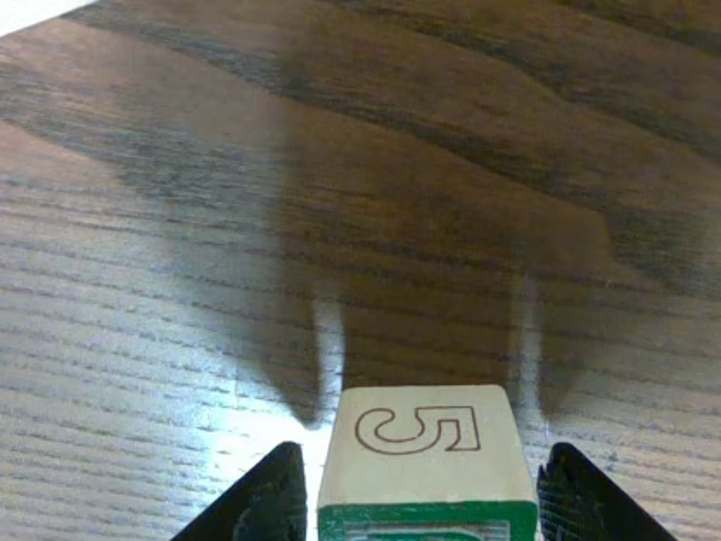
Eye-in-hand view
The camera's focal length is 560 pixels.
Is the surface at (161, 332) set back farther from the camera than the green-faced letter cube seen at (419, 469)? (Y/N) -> Y
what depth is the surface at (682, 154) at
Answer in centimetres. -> 8.5 centimetres
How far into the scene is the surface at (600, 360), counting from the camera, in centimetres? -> 9.7 centimetres
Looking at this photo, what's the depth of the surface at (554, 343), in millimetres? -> 97 millimetres
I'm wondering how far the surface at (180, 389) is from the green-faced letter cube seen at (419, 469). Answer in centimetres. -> 4.8 centimetres
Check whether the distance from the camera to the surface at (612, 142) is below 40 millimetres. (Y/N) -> N
